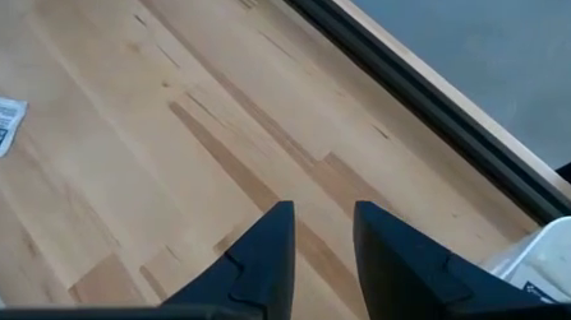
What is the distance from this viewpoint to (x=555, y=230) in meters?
0.220

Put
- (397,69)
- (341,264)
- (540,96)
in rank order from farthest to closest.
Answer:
(540,96)
(397,69)
(341,264)

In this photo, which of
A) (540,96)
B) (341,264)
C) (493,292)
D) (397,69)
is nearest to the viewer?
(493,292)

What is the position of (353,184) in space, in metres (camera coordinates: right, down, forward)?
(0.051, 0.018, 0.311)

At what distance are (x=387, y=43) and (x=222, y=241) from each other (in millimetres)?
206

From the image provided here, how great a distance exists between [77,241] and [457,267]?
0.959 feet

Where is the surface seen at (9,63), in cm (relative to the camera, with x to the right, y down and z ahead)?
(-23.6, -8.3, 34.8)

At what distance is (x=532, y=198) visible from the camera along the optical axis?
29.3 cm

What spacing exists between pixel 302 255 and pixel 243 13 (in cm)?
21.7

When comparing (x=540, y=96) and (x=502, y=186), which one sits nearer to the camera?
(x=502, y=186)

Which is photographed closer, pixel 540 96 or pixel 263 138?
pixel 263 138

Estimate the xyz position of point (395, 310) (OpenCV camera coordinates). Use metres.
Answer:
(0.020, 0.027, 0.075)

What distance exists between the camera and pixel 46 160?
1.044ft

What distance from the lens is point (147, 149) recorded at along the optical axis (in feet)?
1.054

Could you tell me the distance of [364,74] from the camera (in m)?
0.343

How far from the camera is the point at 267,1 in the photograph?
36.9cm

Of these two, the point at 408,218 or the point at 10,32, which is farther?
the point at 10,32

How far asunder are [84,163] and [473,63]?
1.364 m

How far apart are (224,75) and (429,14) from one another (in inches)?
51.97

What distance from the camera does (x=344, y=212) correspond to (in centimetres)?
30.4

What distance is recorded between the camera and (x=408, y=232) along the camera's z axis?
8.3 centimetres

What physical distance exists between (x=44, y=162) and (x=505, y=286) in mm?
337

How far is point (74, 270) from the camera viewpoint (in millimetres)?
290
